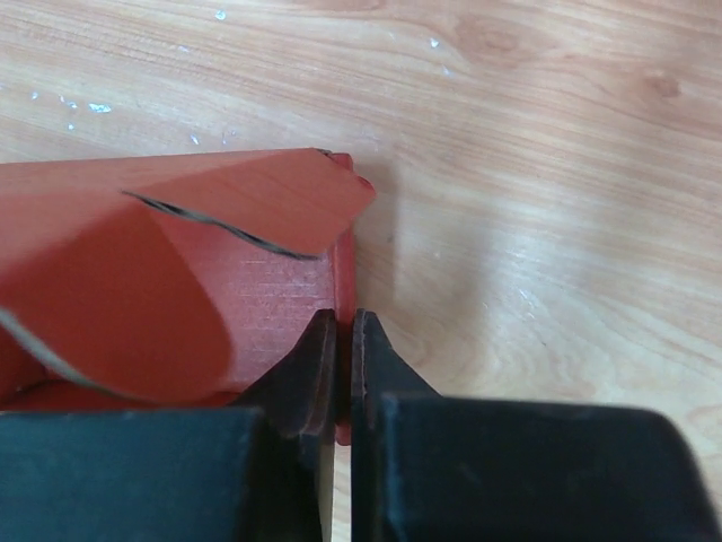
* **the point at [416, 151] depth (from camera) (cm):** 14.8
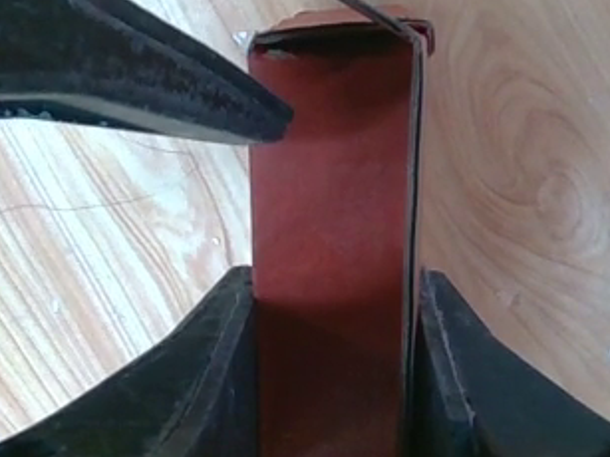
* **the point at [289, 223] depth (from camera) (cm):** 12.0
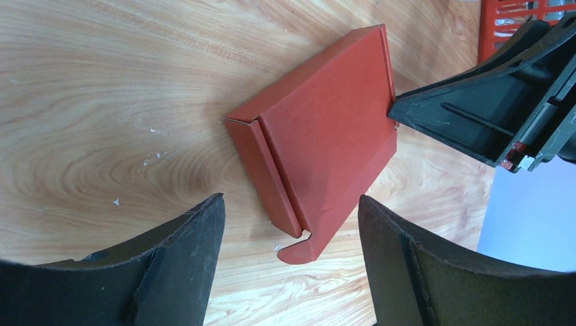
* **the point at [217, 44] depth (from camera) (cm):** 14.4
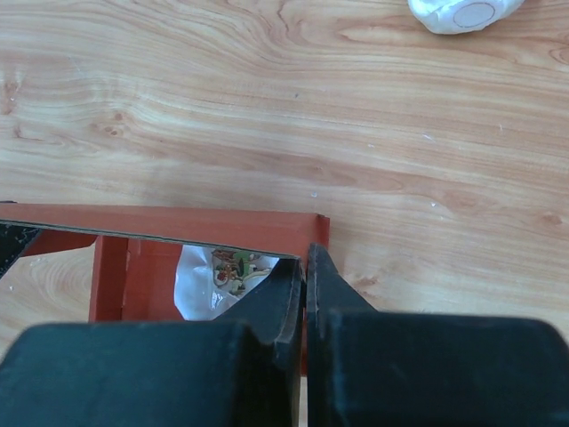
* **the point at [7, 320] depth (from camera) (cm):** 25.9
